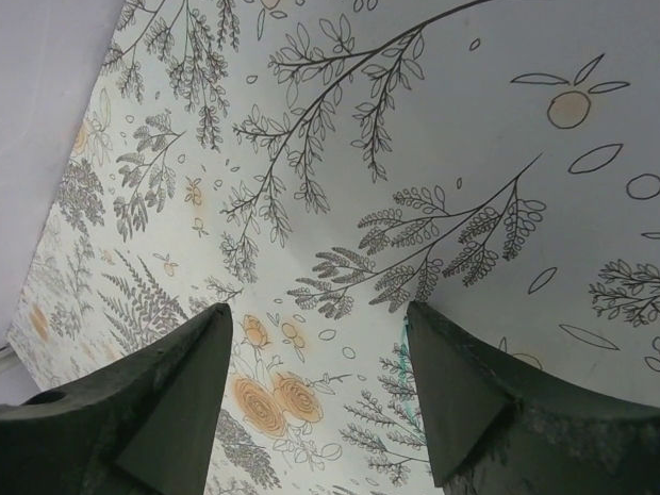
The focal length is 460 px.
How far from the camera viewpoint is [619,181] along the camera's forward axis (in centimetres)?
10.0

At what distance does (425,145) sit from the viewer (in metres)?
0.124

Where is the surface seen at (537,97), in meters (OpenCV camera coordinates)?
(0.046, -0.033, 0.103)

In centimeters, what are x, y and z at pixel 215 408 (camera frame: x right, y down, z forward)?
(-3.1, 4.3, 12.3)

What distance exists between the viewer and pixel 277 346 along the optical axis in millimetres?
213

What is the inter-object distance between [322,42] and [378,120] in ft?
0.090

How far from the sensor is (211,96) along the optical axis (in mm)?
169

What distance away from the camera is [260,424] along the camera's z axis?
25.9cm

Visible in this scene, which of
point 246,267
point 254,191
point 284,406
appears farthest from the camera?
point 284,406

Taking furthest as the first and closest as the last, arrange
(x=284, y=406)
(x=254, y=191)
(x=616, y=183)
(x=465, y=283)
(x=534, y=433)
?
(x=284, y=406)
(x=254, y=191)
(x=465, y=283)
(x=616, y=183)
(x=534, y=433)

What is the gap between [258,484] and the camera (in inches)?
11.80

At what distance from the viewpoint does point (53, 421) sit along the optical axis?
0.172 feet

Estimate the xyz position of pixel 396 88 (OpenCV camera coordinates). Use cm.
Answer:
(1.8, -4.2, 12.3)

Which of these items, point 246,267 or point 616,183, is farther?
point 246,267

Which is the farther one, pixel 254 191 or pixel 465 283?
pixel 254 191

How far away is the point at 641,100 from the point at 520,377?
0.060 meters

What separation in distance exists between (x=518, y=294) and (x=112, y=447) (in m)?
0.104

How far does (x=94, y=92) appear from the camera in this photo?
0.719 ft

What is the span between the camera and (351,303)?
0.169m

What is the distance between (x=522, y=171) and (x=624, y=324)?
0.146ft

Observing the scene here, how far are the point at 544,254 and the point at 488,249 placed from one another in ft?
0.048

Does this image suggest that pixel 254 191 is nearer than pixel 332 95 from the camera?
No
